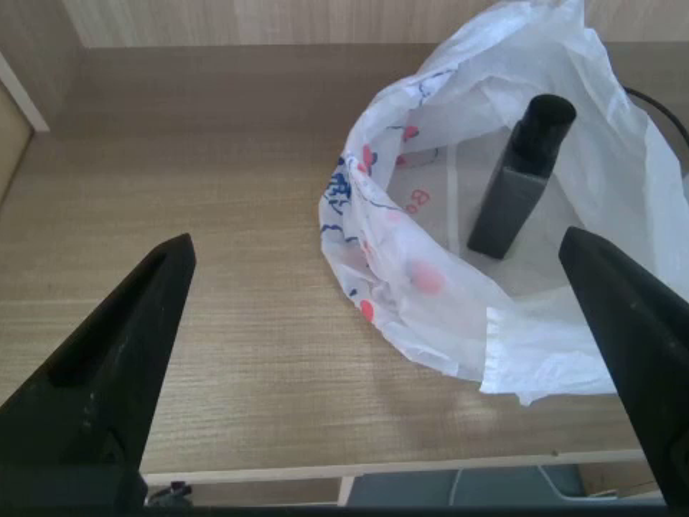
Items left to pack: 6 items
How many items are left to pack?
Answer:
There are 6 items left to pack.
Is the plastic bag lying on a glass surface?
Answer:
No, the surface has a wood-grain finish.
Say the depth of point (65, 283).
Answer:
around 13.8 in
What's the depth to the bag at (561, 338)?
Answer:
around 10.6 in
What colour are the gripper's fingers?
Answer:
Black.
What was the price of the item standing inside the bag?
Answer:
The photo cannot show that.
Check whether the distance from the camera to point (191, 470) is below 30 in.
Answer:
yes
